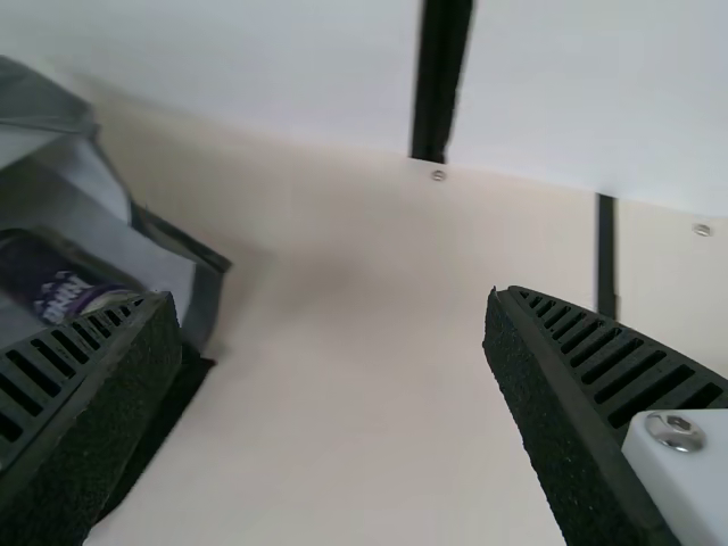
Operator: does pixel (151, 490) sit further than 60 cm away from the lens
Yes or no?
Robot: no
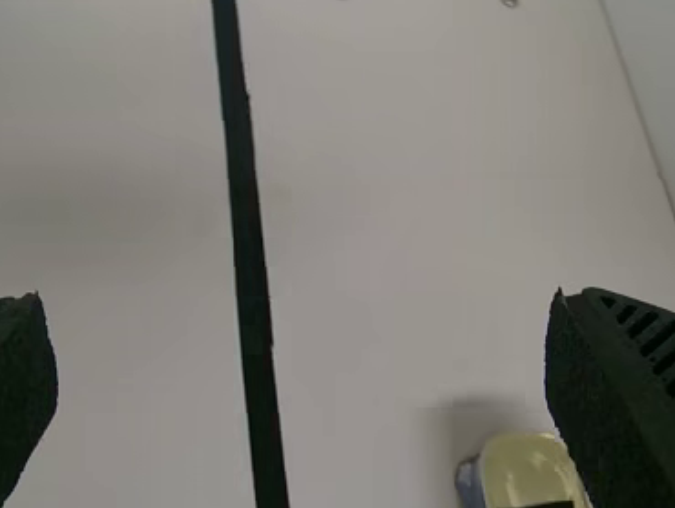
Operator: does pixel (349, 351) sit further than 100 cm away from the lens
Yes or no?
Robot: no
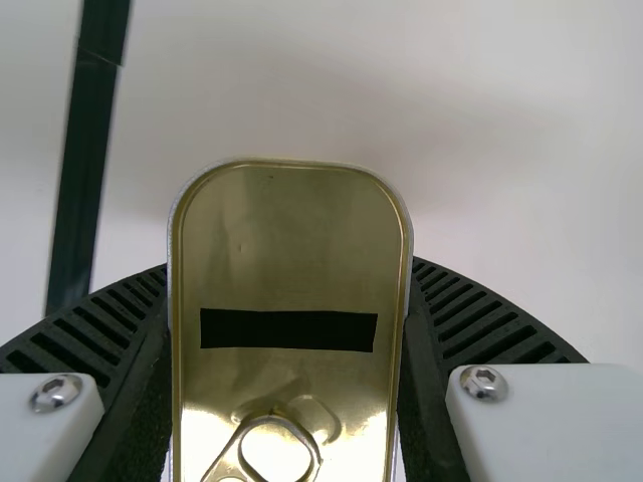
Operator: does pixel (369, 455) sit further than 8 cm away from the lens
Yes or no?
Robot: yes
